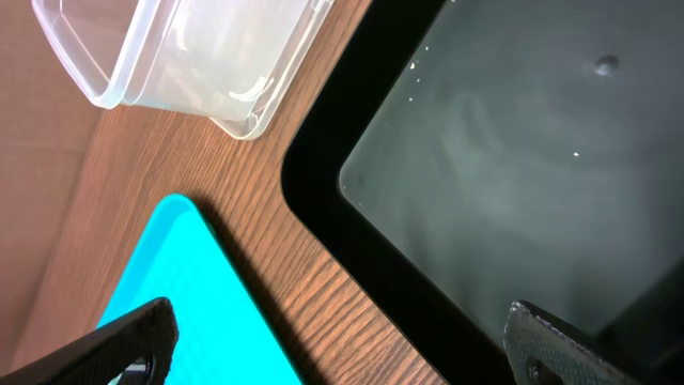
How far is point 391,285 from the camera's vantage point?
17.2 cm

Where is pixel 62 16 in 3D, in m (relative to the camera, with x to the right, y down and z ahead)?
(-0.206, -0.130, 0.257)

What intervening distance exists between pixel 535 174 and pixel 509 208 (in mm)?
19

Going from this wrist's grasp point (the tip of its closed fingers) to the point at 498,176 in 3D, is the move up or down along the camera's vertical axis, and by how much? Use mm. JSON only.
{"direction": "up", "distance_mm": 42}

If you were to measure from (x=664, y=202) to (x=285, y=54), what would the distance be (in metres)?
0.222

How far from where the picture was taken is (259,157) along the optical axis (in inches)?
10.43

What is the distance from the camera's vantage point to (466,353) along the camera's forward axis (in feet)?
0.510

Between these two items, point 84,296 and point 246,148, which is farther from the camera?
point 84,296

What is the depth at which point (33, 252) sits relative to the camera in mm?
508

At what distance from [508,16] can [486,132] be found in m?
0.056

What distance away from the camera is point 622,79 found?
0.460ft

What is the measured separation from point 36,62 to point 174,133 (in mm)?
195

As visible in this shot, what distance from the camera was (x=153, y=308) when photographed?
0.280 ft

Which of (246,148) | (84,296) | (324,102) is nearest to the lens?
(324,102)

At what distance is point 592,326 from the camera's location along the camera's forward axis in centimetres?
14.2

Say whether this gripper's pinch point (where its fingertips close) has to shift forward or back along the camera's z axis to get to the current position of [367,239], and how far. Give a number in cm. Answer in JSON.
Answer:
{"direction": "forward", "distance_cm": 10.0}

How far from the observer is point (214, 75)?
21.4cm

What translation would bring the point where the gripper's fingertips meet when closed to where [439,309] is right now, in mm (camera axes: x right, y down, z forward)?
(50, 24, 77)

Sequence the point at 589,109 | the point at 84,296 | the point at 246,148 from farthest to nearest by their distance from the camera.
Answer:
the point at 84,296
the point at 246,148
the point at 589,109

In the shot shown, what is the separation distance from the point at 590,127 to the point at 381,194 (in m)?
0.104

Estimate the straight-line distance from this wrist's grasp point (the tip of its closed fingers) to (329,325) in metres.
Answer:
0.135

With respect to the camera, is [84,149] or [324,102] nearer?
[324,102]

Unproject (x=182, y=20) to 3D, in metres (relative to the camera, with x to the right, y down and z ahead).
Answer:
(-0.078, -0.085, 0.171)

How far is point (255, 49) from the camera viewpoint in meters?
0.224

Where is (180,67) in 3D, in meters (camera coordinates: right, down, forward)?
(-0.088, -0.069, 0.192)

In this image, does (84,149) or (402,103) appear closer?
(402,103)

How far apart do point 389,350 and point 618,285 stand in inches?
4.49
